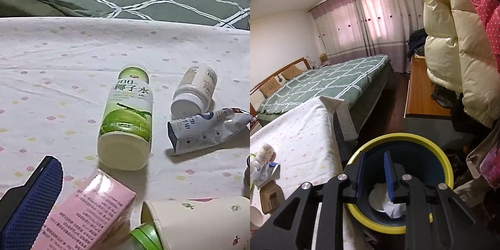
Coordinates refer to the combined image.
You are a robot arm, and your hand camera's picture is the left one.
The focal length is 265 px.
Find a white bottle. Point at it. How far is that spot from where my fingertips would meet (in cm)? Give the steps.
Where the fingertips would meet: at (161, 157), depth ~ 13.1 cm
White bottle: at (195, 89), depth ~ 32.3 cm
Forward = object depth - fingertip depth = 32.3 - 13.1 = 19.2 cm
Right of the fingertips ~ 4.1 cm
Down from the fingertips ~ -3.3 cm
Distance = sqrt(forward**2 + right**2 + down**2) = sqrt(19.2**2 + 4.1**2 + (-3.3)**2) = 19.9 cm
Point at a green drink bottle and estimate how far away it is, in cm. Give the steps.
Location: (128, 111)
Edge pixels: (103, 115), (152, 120)
Size in the image = sqrt((152 - 103)**2 + (120 - 115)**2) = 49 px
True size ~ 4.8 cm
Distance = focal length * true size / size in the image = 265 * 4.8 / 49 = 26.0 cm
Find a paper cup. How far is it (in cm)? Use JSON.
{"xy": [208, 236], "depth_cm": 16.9}
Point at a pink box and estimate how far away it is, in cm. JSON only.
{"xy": [75, 236], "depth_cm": 15.4}
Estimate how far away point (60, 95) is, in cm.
33.7
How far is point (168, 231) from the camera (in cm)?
16.6
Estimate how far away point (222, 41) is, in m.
0.517
